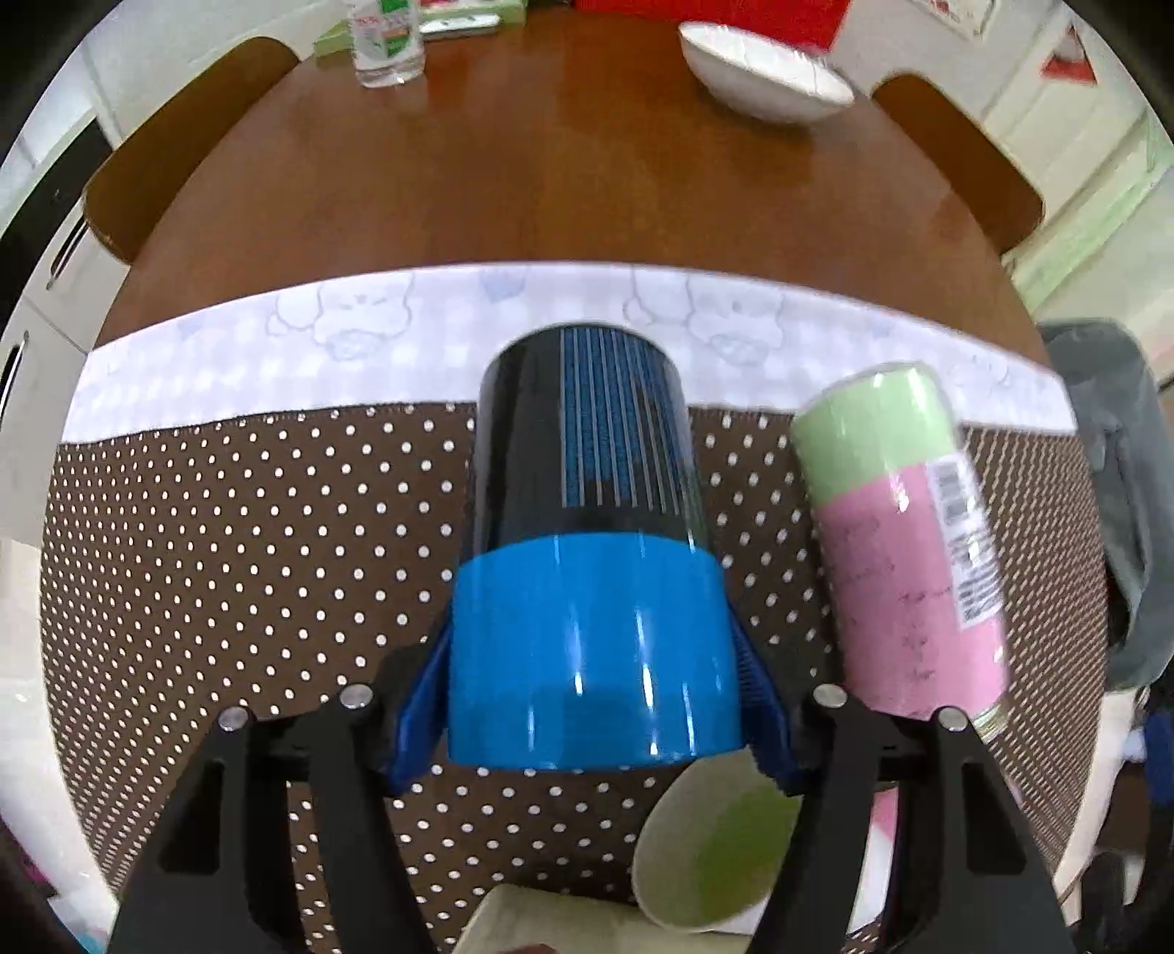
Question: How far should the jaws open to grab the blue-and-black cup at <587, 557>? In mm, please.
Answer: Something like 56 mm.

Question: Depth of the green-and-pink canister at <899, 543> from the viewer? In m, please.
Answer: Roughly 0.133 m from the viewpoint.

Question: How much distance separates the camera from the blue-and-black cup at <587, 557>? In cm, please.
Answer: Around 8.5 cm.

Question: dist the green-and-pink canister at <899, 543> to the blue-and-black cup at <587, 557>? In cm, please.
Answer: Around 12.0 cm.

